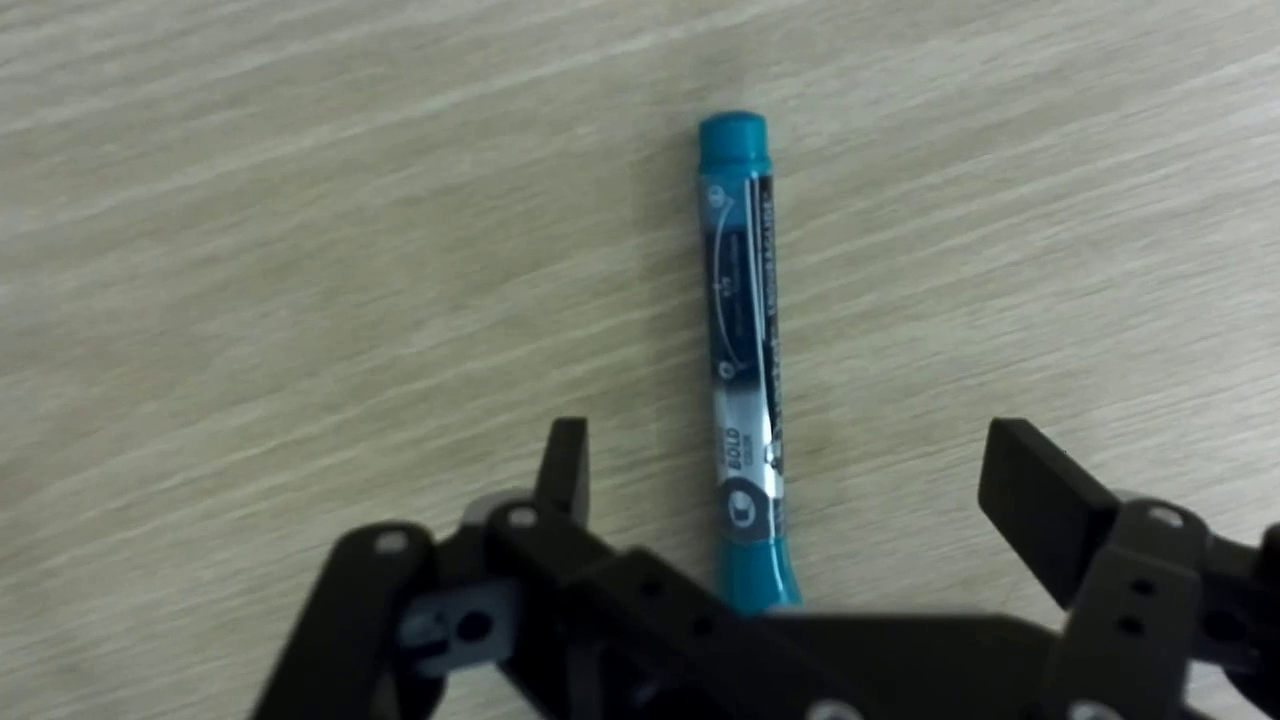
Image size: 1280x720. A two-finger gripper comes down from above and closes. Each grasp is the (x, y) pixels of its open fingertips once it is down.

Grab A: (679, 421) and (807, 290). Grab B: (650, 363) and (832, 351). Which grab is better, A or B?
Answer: B

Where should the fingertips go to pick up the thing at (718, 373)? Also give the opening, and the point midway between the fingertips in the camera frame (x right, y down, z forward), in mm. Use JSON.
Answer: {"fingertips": [[661, 388], [820, 366]], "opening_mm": 38, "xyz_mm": [22, 3, 173]}

